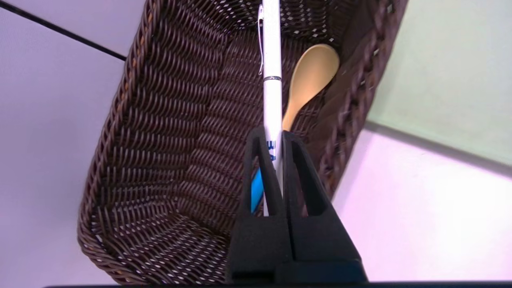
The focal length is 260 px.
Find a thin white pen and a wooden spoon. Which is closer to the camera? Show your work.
Thin white pen: pixel (271, 72), depth ≈ 13.6 cm
Wooden spoon: pixel (311, 76), depth ≈ 24.4 cm
Compare the depths: 13.6 < 24.4
Closer to the camera: thin white pen
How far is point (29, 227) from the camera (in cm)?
21.3
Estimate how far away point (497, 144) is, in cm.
21.0
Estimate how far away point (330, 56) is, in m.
0.234
